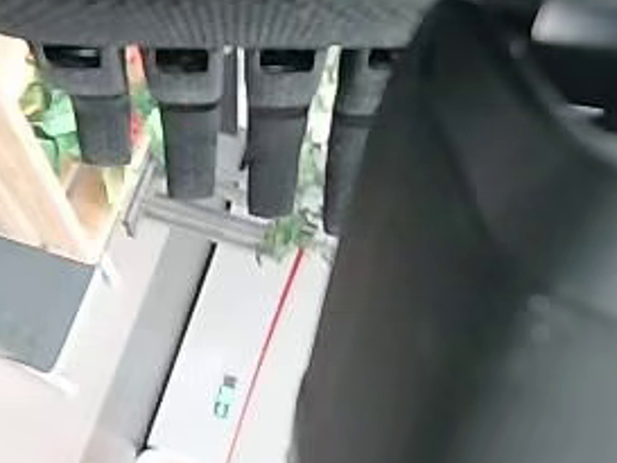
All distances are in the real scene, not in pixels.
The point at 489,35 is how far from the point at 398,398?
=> 1.2 inches
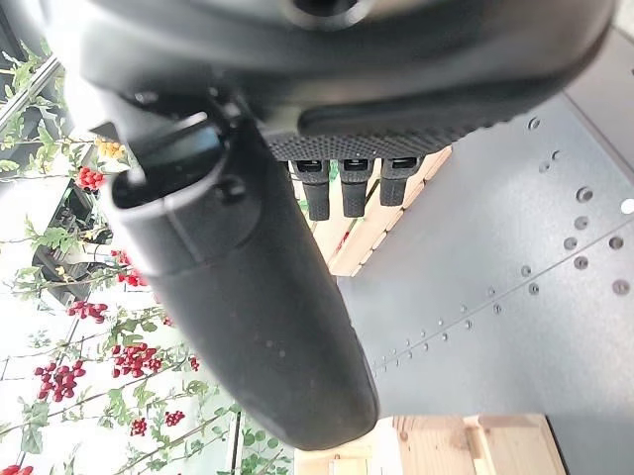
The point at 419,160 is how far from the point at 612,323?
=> 8.1 inches
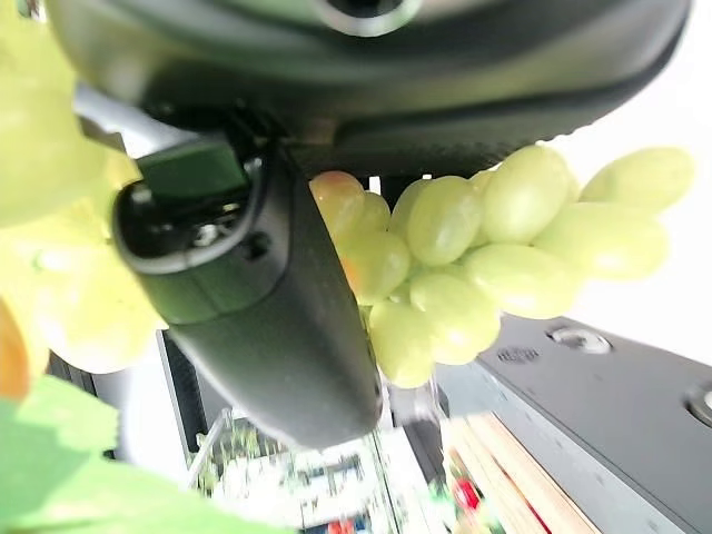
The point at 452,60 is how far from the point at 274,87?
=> 0.9 inches
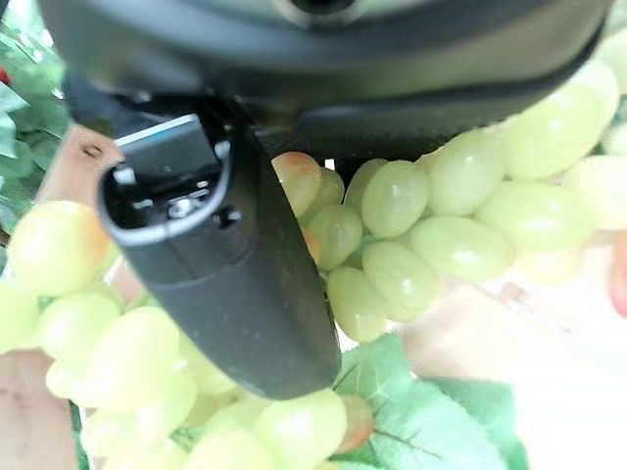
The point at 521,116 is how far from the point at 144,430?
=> 5.4 inches
